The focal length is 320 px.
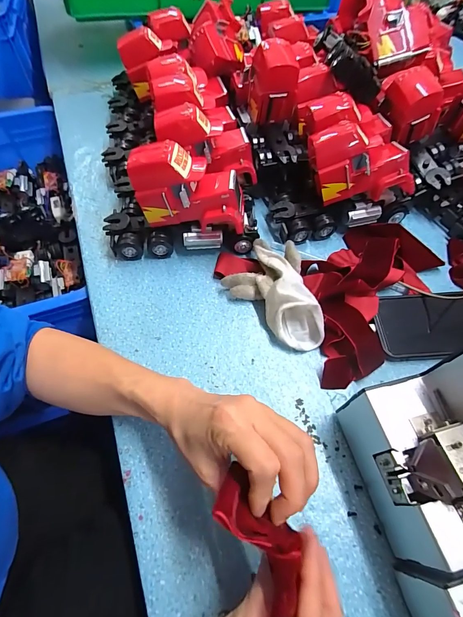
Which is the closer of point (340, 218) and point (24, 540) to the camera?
point (24, 540)

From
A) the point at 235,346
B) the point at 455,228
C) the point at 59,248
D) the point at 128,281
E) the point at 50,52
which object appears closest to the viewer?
the point at 235,346

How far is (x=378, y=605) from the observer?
246 millimetres

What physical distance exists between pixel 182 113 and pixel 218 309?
242 millimetres

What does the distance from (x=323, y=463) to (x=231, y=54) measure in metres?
0.610

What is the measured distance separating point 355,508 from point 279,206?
35.6cm

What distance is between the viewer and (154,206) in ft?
1.240

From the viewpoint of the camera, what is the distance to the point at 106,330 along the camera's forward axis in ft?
1.206

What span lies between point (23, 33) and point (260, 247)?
3.951ft

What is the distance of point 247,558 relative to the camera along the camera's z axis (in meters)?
0.257

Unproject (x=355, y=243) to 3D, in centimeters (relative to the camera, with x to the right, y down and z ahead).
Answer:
(17.1, -8.9, 44.1)

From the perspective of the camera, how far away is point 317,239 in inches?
17.68

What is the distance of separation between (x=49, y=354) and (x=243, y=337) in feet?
0.653

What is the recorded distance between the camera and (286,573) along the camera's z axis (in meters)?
0.181

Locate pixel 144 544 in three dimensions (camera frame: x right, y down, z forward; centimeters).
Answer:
(-7.3, 19.9, 26.3)

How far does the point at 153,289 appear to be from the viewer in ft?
1.314

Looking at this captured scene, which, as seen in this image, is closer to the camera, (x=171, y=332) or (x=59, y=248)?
(x=171, y=332)

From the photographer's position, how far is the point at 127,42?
490mm

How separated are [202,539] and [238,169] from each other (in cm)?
41.5

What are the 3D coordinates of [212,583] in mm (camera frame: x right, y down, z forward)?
(-15, 222, 251)

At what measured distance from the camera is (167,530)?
0.883ft

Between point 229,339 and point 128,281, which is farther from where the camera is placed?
point 128,281

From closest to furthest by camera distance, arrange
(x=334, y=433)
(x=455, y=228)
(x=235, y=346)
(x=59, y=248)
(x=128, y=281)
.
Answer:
(x=334, y=433), (x=235, y=346), (x=128, y=281), (x=455, y=228), (x=59, y=248)
